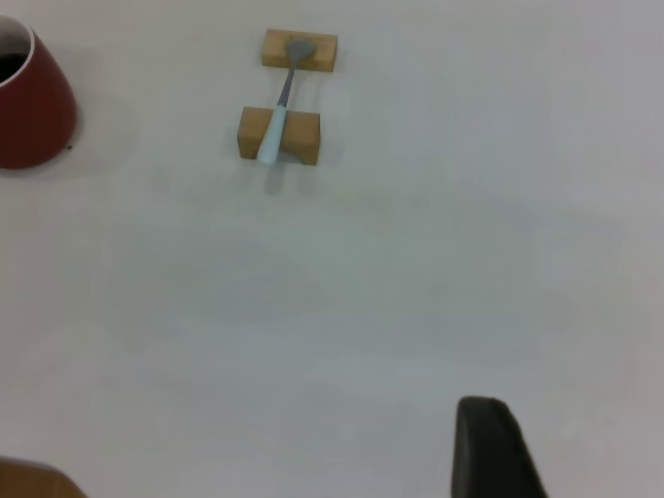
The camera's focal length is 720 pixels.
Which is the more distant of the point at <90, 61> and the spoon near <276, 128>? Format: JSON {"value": "point at <90, 61>"}
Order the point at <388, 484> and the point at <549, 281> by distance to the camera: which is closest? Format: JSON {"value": "point at <388, 484>"}
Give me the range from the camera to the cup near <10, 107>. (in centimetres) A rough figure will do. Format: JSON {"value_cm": 49}
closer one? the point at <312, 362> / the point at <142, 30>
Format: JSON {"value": "point at <312, 362>"}
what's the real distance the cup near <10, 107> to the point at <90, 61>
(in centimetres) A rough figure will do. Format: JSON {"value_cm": 14}
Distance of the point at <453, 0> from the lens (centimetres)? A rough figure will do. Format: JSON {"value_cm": 64}
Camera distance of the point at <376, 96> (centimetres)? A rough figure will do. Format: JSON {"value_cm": 59}
